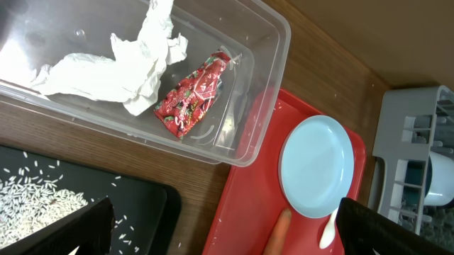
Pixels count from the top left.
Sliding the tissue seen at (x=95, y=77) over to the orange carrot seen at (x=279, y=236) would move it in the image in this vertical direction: down.
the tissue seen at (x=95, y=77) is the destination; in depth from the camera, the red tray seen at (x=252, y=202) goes closer
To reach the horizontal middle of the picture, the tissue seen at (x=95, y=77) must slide right.
